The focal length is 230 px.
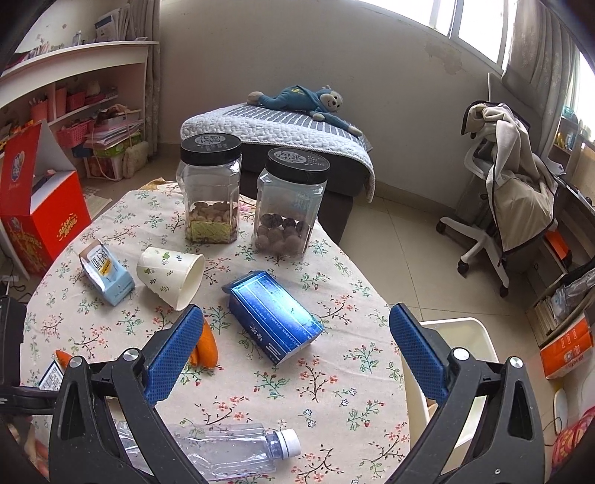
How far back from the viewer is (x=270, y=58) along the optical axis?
2.730ft

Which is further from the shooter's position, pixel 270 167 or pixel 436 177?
pixel 436 177

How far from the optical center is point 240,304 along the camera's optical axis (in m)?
0.257

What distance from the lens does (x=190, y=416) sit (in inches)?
6.73

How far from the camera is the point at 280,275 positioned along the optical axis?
34.4cm

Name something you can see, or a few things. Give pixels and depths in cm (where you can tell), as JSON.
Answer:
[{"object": "dark blue box", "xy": [273, 315], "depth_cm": 25.1}, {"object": "office chair", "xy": [475, 234], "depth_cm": 97.6}, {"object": "red box", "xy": [35, 220]}, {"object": "empty clear bottle", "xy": [219, 449]}, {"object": "white bin", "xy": [468, 338], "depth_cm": 34.3}, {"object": "light blue carton", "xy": [106, 272], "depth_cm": 24.3}]

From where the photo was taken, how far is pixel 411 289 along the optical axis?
0.750 m

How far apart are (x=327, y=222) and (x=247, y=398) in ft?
1.819

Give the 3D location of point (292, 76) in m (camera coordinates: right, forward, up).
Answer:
(-0.028, 0.891, 0.804)

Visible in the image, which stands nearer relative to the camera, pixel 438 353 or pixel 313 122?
pixel 438 353

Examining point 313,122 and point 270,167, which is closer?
point 270,167

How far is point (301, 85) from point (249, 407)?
46.68 inches

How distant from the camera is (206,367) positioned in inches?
8.67

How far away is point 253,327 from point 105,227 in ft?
1.208

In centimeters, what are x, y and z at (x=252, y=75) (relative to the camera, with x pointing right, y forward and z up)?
(-22.3, 89.3, 82.6)

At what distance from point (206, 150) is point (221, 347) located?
250 mm

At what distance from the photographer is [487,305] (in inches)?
29.37

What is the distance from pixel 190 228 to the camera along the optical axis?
1.140 feet
